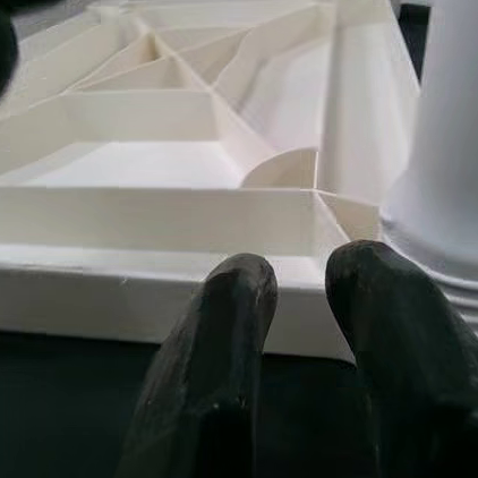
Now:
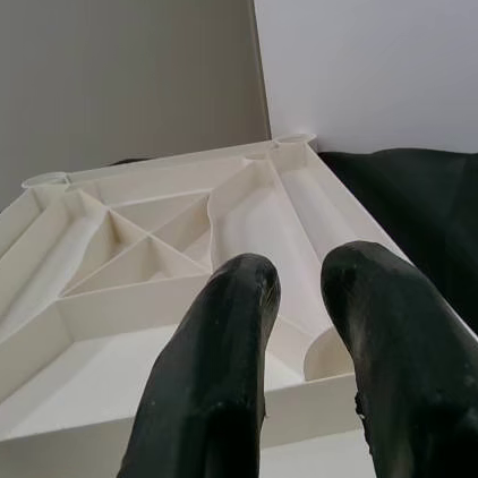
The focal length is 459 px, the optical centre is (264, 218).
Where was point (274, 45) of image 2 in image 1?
out of view
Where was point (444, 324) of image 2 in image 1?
on the gripper
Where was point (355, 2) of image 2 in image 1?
out of view
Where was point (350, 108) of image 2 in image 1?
out of view
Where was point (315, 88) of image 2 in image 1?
out of view
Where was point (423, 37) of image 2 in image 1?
out of view
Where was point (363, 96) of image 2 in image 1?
out of view
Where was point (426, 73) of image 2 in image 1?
out of view
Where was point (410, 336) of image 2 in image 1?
on the gripper
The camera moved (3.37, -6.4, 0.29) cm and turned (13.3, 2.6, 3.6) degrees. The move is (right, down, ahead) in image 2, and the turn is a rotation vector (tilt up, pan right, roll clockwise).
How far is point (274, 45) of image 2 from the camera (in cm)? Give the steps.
Same point in image 1: out of view, so can't triangulate
Depth: about 57.5 cm
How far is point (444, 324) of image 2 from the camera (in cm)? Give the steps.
Same point in image 1: it moves with the camera, so can't triangulate
Depth: about 6.7 cm
